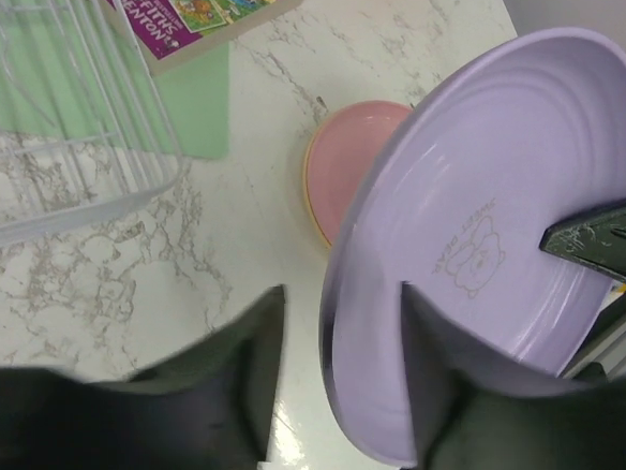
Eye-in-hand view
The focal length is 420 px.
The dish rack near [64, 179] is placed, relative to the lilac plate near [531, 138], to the left in this shot.
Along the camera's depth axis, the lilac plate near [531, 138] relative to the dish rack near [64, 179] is closer.
